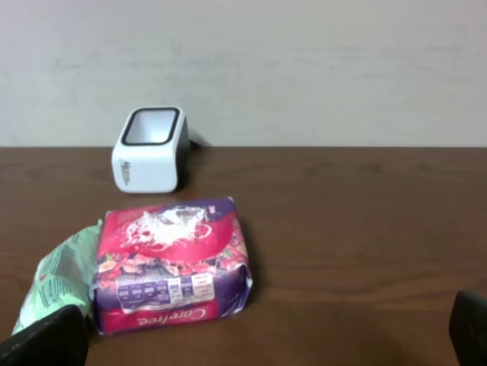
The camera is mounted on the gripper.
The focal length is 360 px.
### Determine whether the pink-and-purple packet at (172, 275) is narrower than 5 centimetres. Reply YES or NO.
NO

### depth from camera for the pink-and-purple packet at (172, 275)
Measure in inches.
around 11.1 inches

